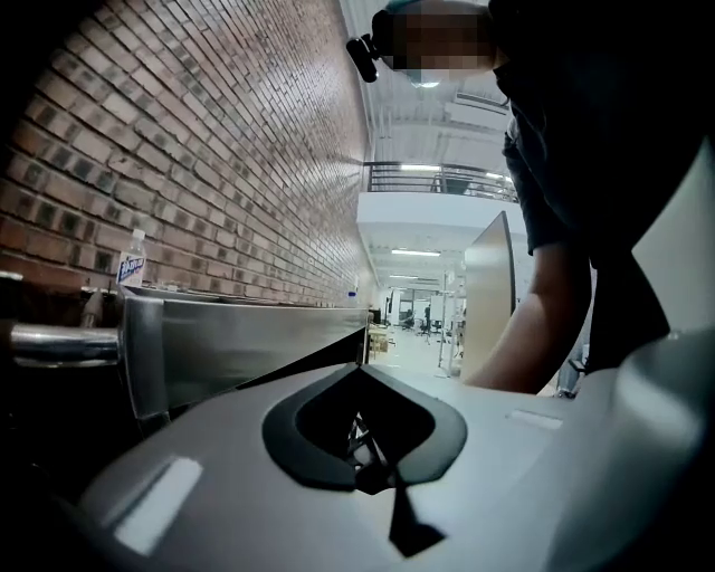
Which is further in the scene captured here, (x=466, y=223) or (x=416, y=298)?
(x=416, y=298)

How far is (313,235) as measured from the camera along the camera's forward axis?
50.26 inches

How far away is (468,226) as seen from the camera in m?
2.36

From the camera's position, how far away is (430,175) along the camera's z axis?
287.1 centimetres

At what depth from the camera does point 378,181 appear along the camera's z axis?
3.02 m

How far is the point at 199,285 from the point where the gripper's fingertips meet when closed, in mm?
638

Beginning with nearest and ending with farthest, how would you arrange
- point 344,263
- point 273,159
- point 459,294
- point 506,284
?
point 273,159
point 506,284
point 344,263
point 459,294

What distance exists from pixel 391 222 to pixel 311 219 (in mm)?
1797

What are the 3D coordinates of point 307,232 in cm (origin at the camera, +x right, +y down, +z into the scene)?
(-36.4, -37.8, 118.1)

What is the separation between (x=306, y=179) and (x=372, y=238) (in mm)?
2420

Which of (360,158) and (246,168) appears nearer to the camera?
(246,168)

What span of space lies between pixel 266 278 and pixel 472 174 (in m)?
3.96

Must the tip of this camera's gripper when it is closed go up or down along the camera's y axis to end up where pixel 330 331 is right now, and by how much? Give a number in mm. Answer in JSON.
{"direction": "down", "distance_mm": 43}

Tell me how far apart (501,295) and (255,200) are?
1.60 m

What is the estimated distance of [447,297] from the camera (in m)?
3.28

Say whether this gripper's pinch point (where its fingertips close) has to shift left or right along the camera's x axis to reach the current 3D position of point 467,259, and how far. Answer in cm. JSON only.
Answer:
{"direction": "right", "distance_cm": 123.1}

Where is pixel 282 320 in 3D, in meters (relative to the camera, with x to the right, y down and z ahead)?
(-0.092, 0.043, 0.193)

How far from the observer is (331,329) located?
0.34m

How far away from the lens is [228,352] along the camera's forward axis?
12.0 centimetres

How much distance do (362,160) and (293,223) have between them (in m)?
2.87

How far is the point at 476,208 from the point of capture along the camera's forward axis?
7.727ft

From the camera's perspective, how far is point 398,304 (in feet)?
15.94

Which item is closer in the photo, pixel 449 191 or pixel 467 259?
pixel 467 259

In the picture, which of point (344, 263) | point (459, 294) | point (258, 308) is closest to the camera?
point (258, 308)

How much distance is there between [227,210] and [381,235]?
2917 mm

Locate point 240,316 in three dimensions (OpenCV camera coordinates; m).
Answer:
(-0.106, 0.030, 0.135)

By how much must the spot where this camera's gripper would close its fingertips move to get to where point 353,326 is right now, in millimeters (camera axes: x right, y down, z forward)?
(-20, 80, 410)
